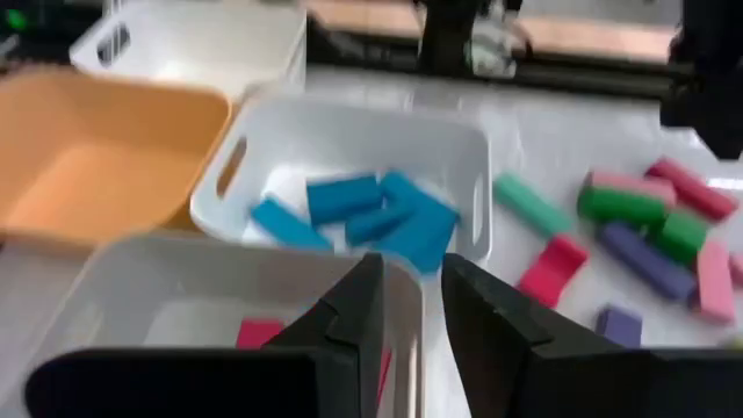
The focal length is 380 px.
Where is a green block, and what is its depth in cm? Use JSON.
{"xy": [607, 204], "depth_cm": 33.1}
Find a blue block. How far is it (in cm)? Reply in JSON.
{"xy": [341, 197], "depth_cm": 30.6}
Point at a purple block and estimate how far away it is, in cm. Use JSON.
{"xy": [664, 274], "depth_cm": 30.2}
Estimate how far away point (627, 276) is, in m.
0.316
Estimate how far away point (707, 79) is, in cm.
25.4
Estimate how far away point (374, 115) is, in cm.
30.8
